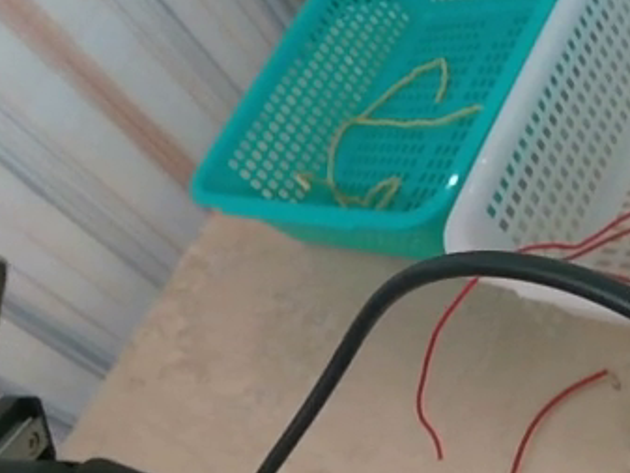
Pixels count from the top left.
Which is closer: pixel (268, 322), pixel (500, 165)?

Pixel (500, 165).

Pixel (281, 206) and pixel (169, 195): distance?

324 millimeters.

distance camera pixel (281, 206)

536 millimeters.

Compute the depth of pixel (169, 195) in camera coordinates.

828 millimeters.

Which one is closer up, pixel (247, 2) or pixel (543, 161)?

Pixel (543, 161).

I'm wondering how far pixel (543, 161) is from pixel (268, 322).

275 millimeters.

What distance is pixel (42, 232) from the camera at?

731 millimeters.

How distant is pixel (500, 165) from pixel (247, 2)?

514 millimeters.

